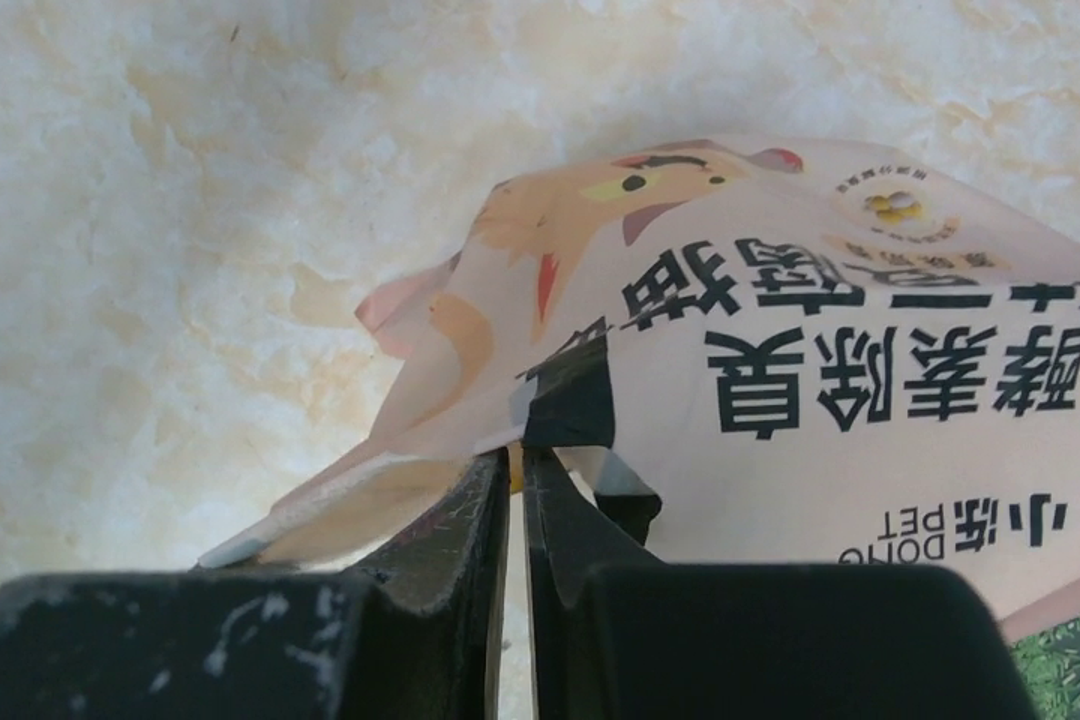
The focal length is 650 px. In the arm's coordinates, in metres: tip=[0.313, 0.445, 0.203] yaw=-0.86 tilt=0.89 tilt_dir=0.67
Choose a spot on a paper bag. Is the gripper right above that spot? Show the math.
Paper bag: pixel (851, 363)
Going straight down, the gripper lands at: (507, 411)
Gap right in the image ≈ 0.073 m
Gap up in the image ≈ 0.022 m
Image right, in the arm's axes = (cos(yaw), sin(yaw)) = (cos(-0.86), sin(-0.86)) = (0.652, -0.758)
Image up, in the arm's axes = (-sin(yaw), cos(yaw)) = (0.758, 0.652)
Move = gap right × image right + gap up × image up = 0.073 × (0.652, -0.758) + 0.022 × (0.758, 0.652) = (0.064, -0.041) m
Target = tip + move = (0.313, 0.445) + (0.064, -0.041) = (0.377, 0.404) m
Distance to move = √(0.064² + (-0.041)²) = 0.076 m
Lined up (within 0.02 m)? 0.076 ≥ 0.02, so no
